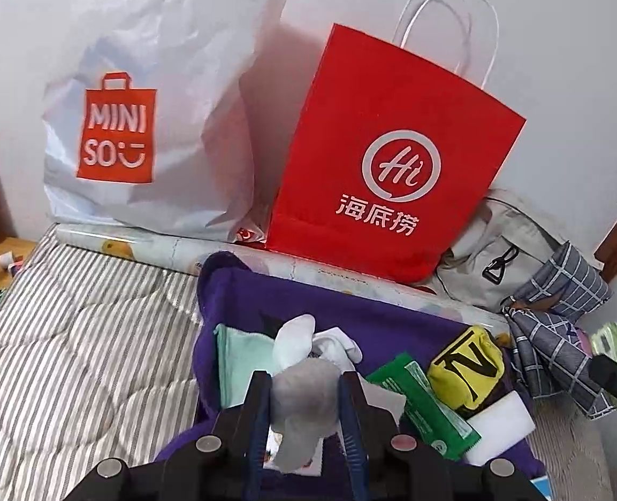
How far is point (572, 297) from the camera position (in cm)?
39.6

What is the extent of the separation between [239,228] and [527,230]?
0.384m

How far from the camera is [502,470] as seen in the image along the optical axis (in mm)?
53

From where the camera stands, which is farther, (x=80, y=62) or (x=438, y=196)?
(x=438, y=196)

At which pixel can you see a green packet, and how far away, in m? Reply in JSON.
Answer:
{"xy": [426, 410], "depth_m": 0.272}

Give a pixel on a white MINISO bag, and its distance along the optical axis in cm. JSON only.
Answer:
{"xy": [159, 102], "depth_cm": 23.3}

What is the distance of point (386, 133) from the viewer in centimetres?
30.7

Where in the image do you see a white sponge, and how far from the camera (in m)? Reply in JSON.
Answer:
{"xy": [502, 424], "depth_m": 0.245}

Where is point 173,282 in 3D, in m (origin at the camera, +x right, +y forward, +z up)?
(-0.142, 0.324, -0.031)

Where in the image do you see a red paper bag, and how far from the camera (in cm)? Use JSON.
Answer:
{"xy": [389, 161], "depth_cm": 32.6}

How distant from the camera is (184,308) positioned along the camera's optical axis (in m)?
0.306

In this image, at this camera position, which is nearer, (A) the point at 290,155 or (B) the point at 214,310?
(B) the point at 214,310

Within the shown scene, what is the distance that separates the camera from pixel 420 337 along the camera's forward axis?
0.352 m

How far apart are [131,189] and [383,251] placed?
29.4cm

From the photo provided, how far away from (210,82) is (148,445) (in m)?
0.293

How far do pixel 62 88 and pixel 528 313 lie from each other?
622mm

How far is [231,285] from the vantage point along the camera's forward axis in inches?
11.82

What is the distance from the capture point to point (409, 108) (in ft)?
0.952

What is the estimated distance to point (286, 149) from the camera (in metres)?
0.434

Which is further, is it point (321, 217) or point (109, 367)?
point (321, 217)

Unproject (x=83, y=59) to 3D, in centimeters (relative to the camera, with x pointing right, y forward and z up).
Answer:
(-19.9, 20.9, 18.5)

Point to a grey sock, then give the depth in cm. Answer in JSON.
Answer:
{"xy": [306, 410], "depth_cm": 11.7}

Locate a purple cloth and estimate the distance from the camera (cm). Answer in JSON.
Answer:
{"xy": [363, 310], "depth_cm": 33.8}
